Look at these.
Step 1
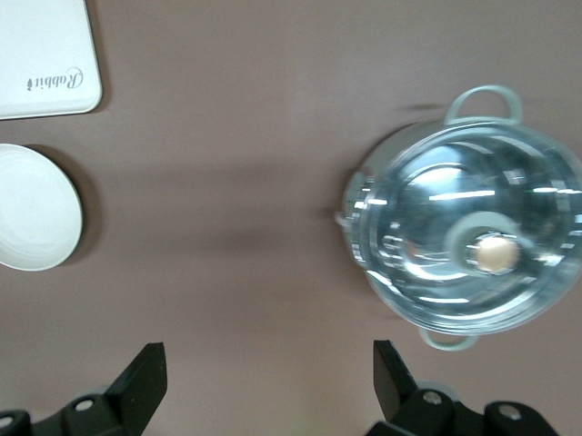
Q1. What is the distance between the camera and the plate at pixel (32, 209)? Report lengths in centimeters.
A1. about 55.5 centimetres

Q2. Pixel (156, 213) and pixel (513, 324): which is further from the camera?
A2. pixel (156, 213)

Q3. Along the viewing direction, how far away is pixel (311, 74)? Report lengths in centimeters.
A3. about 47.2 centimetres

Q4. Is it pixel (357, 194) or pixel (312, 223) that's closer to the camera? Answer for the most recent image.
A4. pixel (357, 194)

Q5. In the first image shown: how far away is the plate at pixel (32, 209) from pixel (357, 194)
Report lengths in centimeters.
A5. about 51.2 centimetres

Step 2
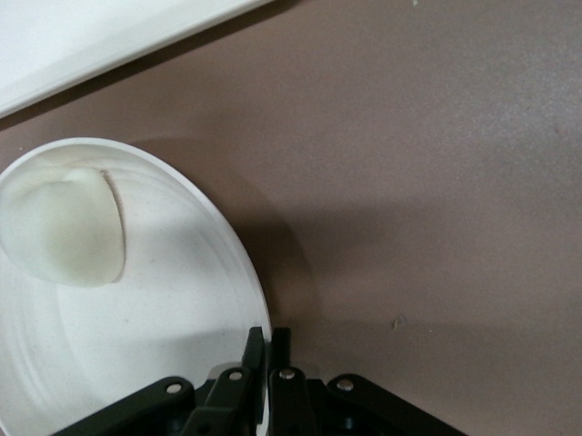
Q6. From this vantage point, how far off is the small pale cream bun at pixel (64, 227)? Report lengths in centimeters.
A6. about 18.2 centimetres

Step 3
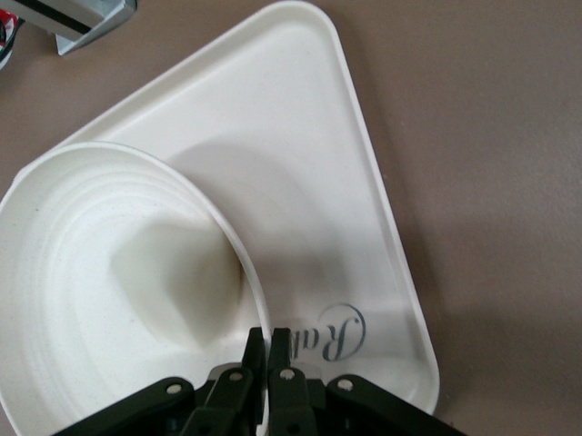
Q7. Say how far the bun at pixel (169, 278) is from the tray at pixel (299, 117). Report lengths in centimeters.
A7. about 10.9 centimetres

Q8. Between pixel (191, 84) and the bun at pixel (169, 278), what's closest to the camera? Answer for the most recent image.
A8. the bun at pixel (169, 278)

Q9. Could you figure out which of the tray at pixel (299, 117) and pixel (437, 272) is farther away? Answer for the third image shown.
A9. the tray at pixel (299, 117)

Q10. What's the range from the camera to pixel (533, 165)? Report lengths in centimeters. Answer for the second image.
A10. about 13.2 centimetres

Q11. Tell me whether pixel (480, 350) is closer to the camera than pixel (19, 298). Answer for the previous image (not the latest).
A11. yes

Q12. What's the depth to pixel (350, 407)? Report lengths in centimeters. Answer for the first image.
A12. about 60.4 centimetres

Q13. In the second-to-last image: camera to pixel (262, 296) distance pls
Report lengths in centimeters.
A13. about 16.2 centimetres

